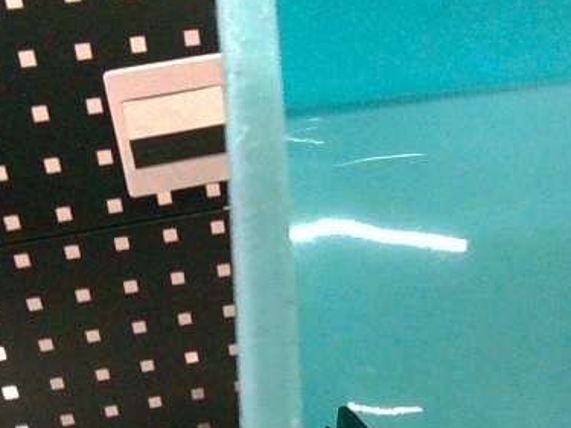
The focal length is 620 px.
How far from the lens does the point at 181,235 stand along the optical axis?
0.460m

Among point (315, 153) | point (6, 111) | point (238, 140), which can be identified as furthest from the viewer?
point (6, 111)

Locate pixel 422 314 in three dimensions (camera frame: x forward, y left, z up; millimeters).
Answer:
(151, -34, -25)

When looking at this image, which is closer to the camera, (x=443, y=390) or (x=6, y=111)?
(x=443, y=390)

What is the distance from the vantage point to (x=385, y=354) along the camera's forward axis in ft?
0.488

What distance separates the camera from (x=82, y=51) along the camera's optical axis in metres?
0.410

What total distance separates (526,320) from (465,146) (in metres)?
0.047

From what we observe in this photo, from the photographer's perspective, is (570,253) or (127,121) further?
(127,121)

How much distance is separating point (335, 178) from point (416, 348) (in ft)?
0.151

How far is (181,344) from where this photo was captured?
487 mm

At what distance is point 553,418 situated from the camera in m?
0.155

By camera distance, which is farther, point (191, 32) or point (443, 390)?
point (191, 32)

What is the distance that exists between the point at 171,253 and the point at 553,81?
34.2 cm

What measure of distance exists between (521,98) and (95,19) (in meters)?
0.319

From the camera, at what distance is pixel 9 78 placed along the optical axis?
403 mm

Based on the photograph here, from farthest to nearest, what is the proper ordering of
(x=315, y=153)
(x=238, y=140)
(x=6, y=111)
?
1. (x=6, y=111)
2. (x=315, y=153)
3. (x=238, y=140)

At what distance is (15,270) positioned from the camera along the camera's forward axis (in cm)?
43.5

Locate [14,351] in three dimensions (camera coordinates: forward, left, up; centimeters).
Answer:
(45.0, 20.7, -10.4)

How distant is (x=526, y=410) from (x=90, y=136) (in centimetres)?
35.1

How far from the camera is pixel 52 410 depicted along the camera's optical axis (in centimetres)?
47.2

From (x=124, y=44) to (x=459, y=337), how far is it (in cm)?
33.4

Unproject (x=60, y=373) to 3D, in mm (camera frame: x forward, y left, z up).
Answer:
(465, 178, -126)

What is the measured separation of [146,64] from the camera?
16.42 inches
